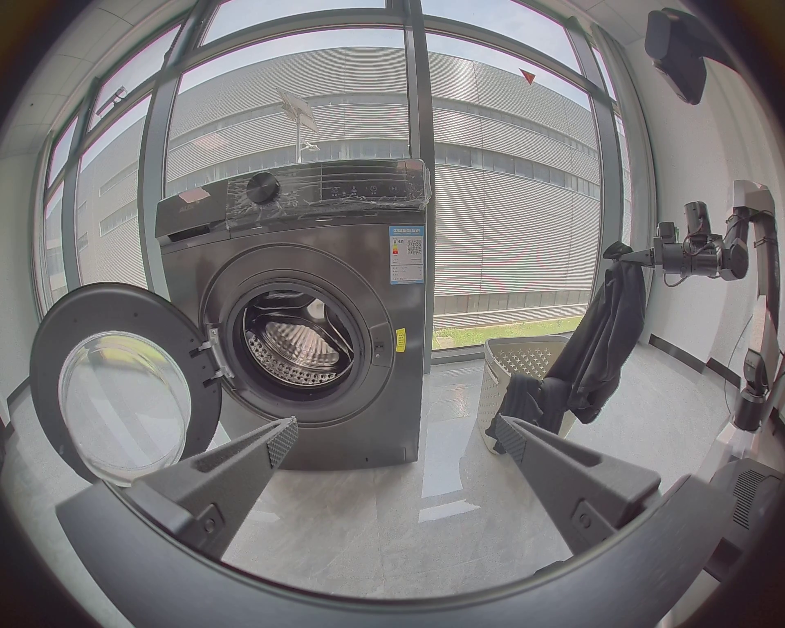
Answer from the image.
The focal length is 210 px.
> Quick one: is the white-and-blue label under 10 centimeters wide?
yes
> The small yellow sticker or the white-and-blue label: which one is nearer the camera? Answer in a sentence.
The white-and-blue label sits closer.
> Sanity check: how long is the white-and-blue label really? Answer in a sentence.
That's around 11 centimeters.
